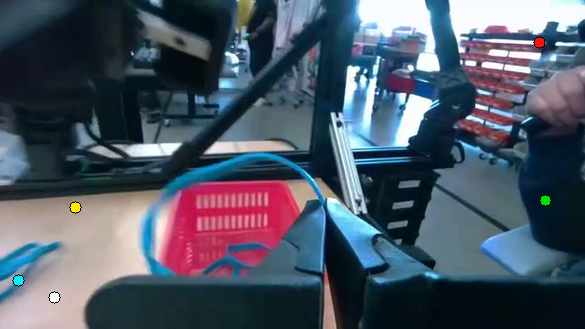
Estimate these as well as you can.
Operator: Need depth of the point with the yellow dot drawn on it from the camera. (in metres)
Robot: 0.340
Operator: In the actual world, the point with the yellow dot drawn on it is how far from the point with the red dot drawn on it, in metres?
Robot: 3.431
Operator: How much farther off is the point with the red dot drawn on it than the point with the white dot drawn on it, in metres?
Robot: 2.316
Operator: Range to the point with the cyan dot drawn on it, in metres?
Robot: 0.240
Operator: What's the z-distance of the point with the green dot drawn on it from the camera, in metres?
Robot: 0.515
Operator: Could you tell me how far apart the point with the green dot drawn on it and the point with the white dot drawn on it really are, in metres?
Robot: 0.694
